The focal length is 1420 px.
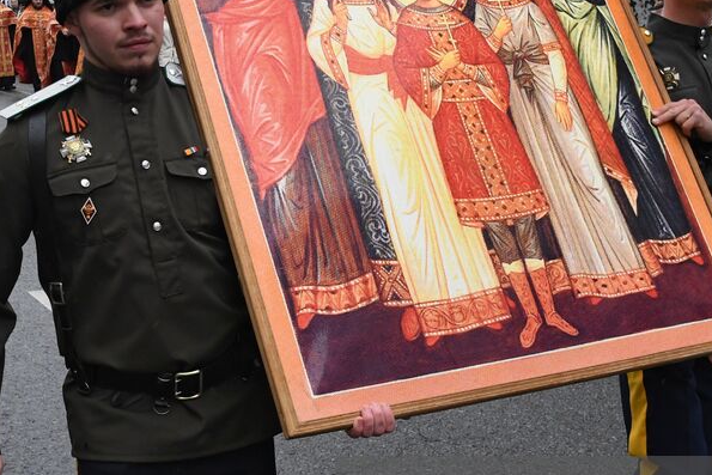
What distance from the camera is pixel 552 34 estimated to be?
315cm

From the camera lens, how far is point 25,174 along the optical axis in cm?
273

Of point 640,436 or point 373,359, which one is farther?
point 640,436

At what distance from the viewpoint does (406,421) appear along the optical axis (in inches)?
236

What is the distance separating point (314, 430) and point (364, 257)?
1.26 ft

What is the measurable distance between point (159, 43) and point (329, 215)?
47cm

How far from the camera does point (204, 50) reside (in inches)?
109

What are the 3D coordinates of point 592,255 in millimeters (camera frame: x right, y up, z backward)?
(489, -36, -2943)

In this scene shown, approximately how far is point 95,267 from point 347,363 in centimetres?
52

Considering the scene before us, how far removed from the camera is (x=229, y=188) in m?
2.67

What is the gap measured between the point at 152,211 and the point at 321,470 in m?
2.65

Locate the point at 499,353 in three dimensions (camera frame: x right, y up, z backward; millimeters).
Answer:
(275, -221, -2737)

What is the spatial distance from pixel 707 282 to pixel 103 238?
1.29m

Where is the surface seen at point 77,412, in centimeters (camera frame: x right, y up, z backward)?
(-54, -34, -275)

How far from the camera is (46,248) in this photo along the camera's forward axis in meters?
2.80

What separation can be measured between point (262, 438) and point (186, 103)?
680 millimetres

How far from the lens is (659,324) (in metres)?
2.95

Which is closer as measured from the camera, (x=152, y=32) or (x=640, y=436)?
(x=152, y=32)

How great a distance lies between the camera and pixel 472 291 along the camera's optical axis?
2777 mm

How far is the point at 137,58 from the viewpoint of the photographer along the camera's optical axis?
8.89ft
